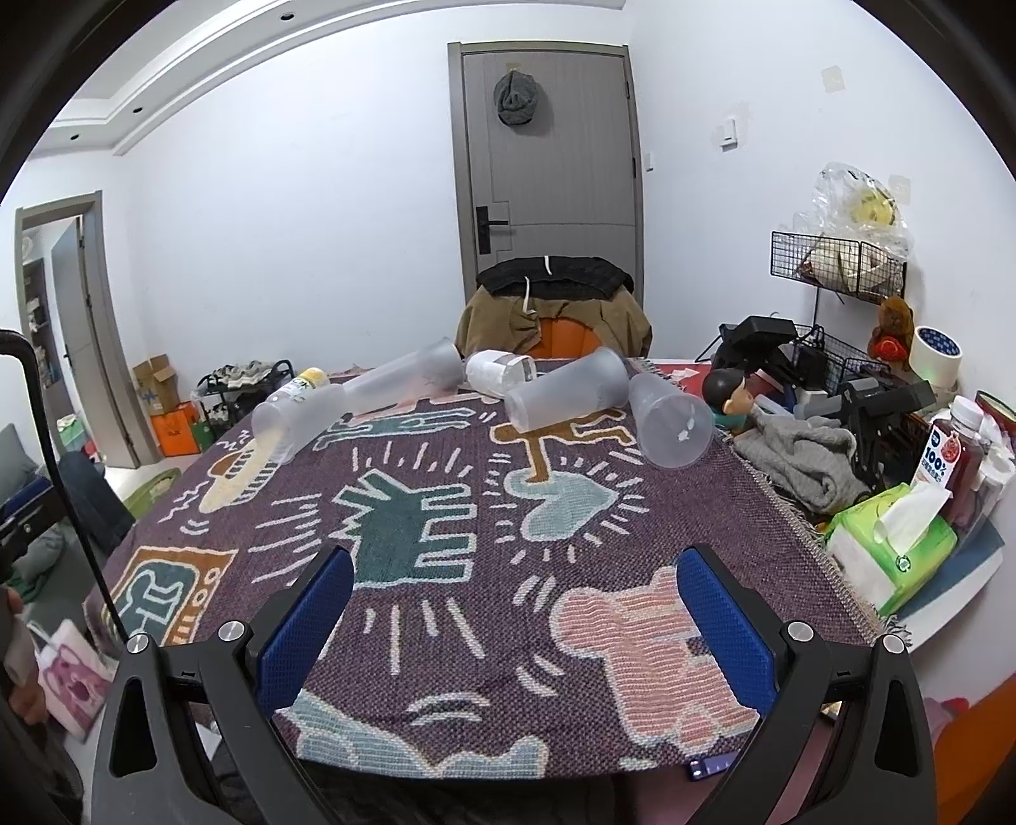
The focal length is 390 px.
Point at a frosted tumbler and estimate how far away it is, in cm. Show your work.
Position in the image: (587, 385)
Edges: (506, 405), (627, 372)
Apparent span = sqrt((627 - 506)**2 + (405 - 372)**2) = 125 px
Real span ~ 16.2 cm
Distance = focal length * real span / apparent span = 390 * 16.2 / 125 = 50.5 cm
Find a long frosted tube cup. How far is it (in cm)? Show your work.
Position in the image: (432, 370)
Edges: (348, 407), (461, 358)
Apparent span = sqrt((461 - 348)**2 + (407 - 358)**2) = 123 px
Real span ~ 19.1 cm
Distance = focal length * real span / apparent span = 390 * 19.1 / 123 = 60.6 cm
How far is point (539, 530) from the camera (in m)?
0.339
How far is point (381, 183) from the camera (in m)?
1.507
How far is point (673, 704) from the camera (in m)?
0.184
